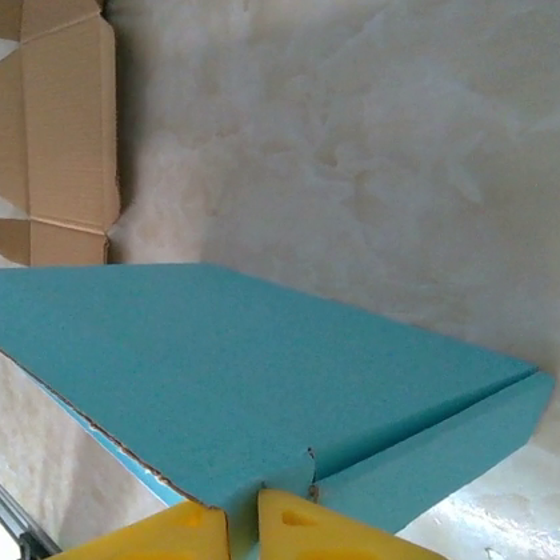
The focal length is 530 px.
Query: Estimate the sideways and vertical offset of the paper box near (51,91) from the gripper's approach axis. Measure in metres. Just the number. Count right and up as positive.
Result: -0.155, 0.056
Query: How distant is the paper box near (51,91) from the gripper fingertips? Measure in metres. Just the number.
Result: 0.434
